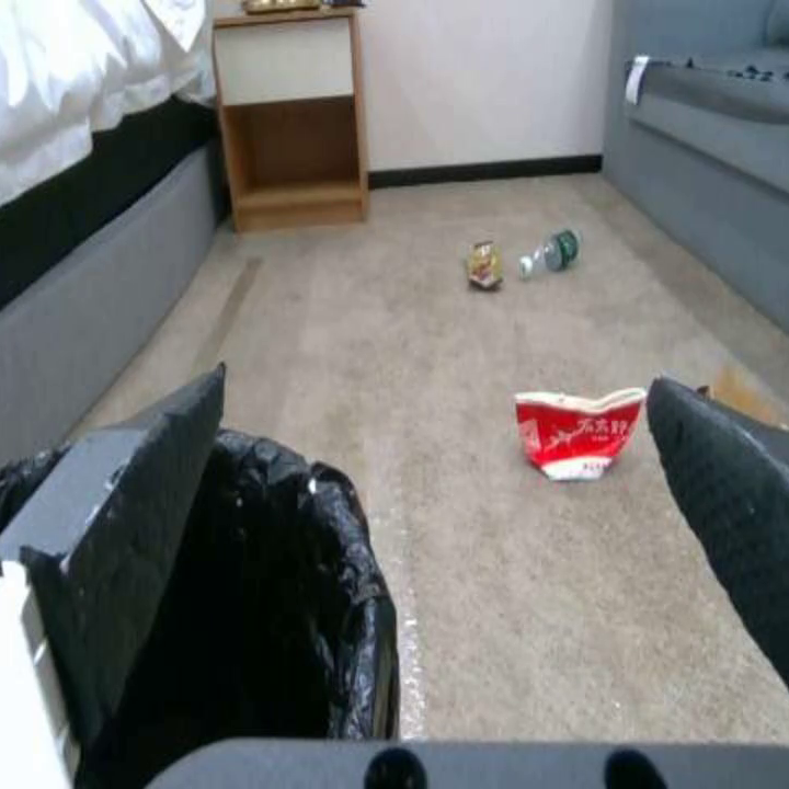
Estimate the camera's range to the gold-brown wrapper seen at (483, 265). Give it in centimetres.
125.5 cm

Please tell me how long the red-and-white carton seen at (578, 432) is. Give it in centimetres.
14.8 cm

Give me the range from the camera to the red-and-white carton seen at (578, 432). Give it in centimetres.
70.4 cm

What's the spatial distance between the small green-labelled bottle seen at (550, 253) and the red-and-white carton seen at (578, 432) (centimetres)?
59.8 cm

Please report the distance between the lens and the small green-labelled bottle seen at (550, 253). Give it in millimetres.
1221 mm

